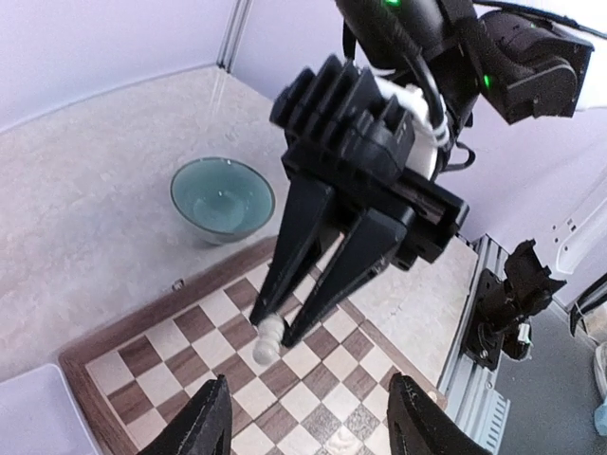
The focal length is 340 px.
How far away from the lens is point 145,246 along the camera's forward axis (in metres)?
0.354

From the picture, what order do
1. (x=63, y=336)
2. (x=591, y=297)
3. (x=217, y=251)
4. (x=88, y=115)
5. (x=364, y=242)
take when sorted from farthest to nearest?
1. (x=591, y=297)
2. (x=88, y=115)
3. (x=217, y=251)
4. (x=63, y=336)
5. (x=364, y=242)

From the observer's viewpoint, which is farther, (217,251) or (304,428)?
(217,251)

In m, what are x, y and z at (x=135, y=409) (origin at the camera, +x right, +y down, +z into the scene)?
(-0.139, 0.148, 0.223)

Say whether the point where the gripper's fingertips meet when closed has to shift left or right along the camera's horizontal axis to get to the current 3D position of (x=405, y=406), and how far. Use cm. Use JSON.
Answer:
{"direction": "right", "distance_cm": 2.5}

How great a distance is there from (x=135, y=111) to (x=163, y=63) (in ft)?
0.616

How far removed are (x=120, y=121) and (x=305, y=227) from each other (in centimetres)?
47.2

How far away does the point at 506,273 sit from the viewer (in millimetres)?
423

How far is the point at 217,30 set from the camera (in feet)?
2.209

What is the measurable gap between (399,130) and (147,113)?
519mm

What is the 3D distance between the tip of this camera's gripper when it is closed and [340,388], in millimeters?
234

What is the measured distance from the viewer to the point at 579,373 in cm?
46.0

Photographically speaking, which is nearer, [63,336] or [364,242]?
[364,242]

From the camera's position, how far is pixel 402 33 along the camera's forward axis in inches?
5.86

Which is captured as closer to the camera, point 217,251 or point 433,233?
point 433,233

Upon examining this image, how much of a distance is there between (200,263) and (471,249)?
49.0 cm

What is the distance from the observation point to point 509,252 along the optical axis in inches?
24.85

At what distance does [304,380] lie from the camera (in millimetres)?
294

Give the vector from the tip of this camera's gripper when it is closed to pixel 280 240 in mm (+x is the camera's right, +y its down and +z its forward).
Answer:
(-13, -45, 62)

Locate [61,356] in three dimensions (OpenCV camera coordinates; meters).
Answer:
(-0.211, 0.111, 0.222)

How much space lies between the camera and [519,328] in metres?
0.466

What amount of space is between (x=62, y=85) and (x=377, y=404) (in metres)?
0.666

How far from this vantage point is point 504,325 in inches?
17.07

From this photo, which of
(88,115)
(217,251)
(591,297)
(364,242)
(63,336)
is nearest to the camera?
(364,242)

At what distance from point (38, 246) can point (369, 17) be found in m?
0.388

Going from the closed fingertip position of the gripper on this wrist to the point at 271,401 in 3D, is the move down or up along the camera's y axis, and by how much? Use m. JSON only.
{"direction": "down", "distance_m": 0.104}

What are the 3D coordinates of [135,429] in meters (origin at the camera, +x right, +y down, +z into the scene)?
(-0.136, 0.162, 0.211)
